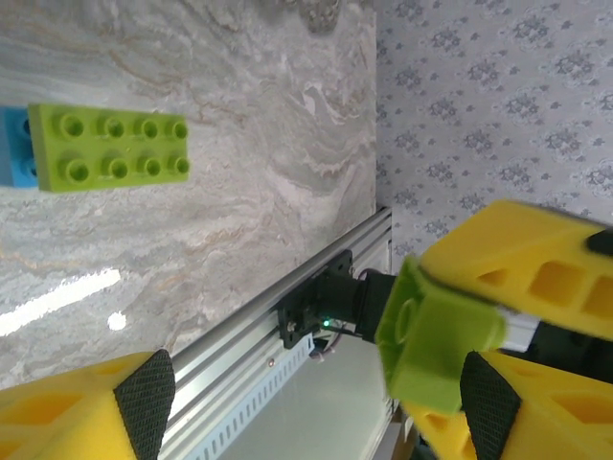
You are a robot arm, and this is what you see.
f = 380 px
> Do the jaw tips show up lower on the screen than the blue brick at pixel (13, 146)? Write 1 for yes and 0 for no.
1.
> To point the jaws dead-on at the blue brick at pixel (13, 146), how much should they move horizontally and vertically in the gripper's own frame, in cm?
Shift 11.7 cm to the left and 3.9 cm up.
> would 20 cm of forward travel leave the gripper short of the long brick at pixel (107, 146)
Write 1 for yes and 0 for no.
0
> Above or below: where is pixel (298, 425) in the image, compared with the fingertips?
Pixel (298, 425) appears below the fingertips in the image.
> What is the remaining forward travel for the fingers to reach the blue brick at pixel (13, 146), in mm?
Still 74 mm.
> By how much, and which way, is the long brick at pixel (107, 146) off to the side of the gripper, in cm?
8.3 cm to the left, approximately.
